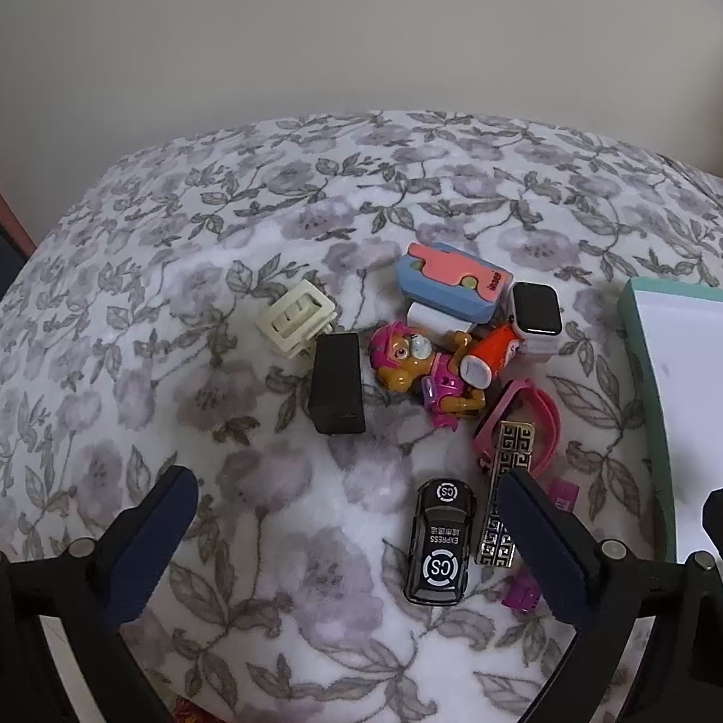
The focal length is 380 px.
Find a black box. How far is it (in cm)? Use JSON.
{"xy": [336, 382], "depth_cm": 21.2}
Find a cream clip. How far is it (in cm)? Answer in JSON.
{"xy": [297, 316], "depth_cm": 25.9}
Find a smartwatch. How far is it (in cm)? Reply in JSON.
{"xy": [537, 309], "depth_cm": 20.6}
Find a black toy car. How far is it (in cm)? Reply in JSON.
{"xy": [439, 543], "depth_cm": 16.8}
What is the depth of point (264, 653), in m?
0.168
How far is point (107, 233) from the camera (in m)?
0.443
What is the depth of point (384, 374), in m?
0.226
